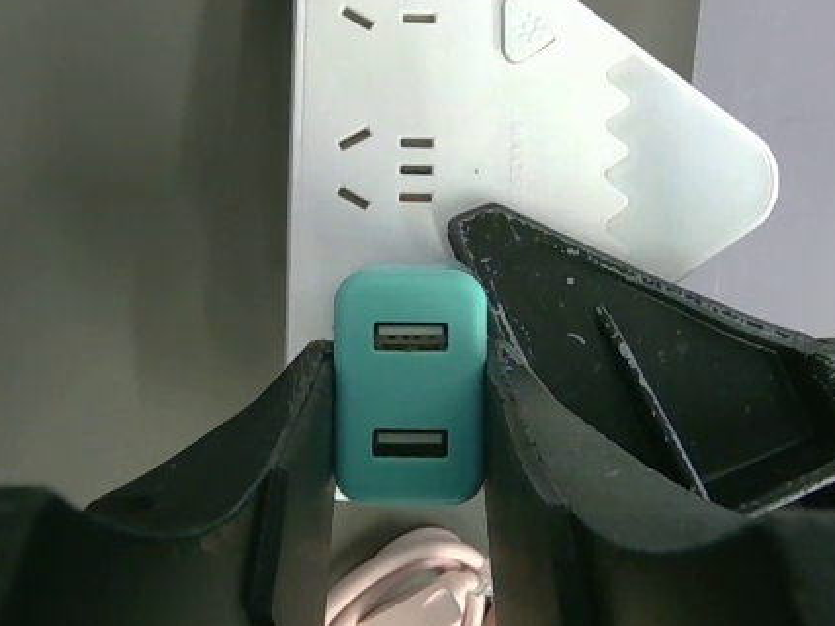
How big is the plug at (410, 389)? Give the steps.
Real size: about 3.8 cm
Opposite edges: (410, 268), (410, 503)
Apparent size = 503 - 268 = 235 px
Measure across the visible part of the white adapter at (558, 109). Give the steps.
Real size: about 9.9 cm
Opposite edges: (294, 103), (726, 114)
Apparent size = sqrt((726 - 294)^2 + (114 - 103)^2) = 432 px
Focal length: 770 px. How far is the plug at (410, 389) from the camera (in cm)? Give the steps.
Distance = focal length * real size / apparent size = 770 * 3.8 / 235 = 12.5 cm
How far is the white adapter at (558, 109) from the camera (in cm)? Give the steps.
Distance = focal length * real size / apparent size = 770 * 9.9 / 432 = 17.6 cm
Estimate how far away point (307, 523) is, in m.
0.093
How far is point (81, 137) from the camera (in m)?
0.170
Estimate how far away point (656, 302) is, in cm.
16.8
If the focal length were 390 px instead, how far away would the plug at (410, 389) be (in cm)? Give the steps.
Distance = focal length * real size / apparent size = 390 * 3.8 / 235 = 6.3 cm
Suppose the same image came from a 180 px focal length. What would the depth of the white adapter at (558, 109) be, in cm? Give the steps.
Distance = focal length * real size / apparent size = 180 * 9.9 / 432 = 4.1 cm
